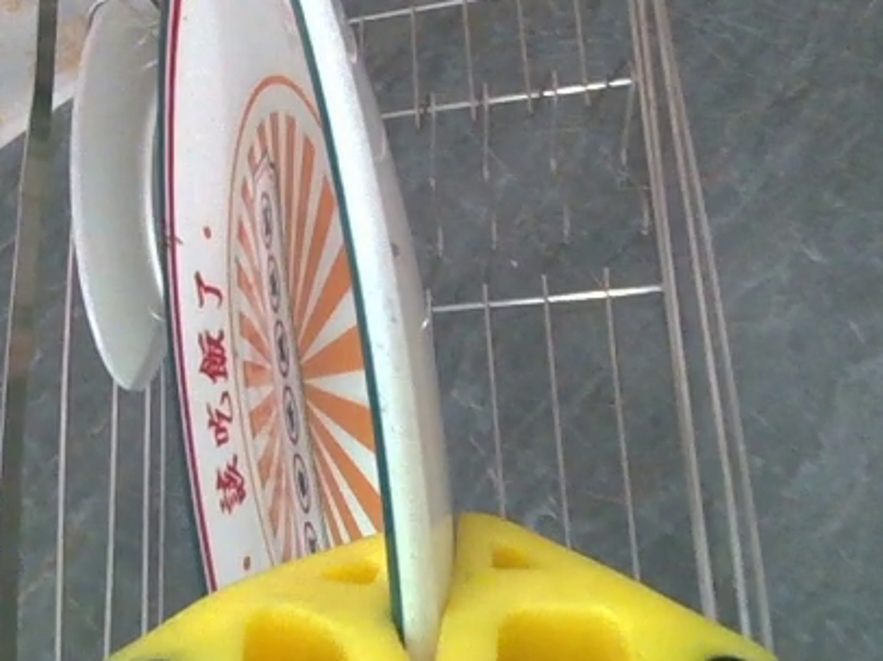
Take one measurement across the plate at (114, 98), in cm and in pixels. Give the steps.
Real size ≈ 16.1 cm
Opposite edges: (111, 1), (122, 385)
Size in the image = √((122 - 111)² + (385 - 1)²) = 384 px
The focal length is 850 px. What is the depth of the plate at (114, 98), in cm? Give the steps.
Depth = focal length · real size / size in the image = 850 · 16.1 / 384 = 35.6 cm
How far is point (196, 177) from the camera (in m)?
0.191
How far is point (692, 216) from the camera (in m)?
0.431
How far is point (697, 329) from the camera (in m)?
0.424
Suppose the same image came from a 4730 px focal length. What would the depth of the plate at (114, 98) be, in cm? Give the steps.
Depth = focal length · real size / size in the image = 4730 · 16.1 / 384 = 198.3 cm
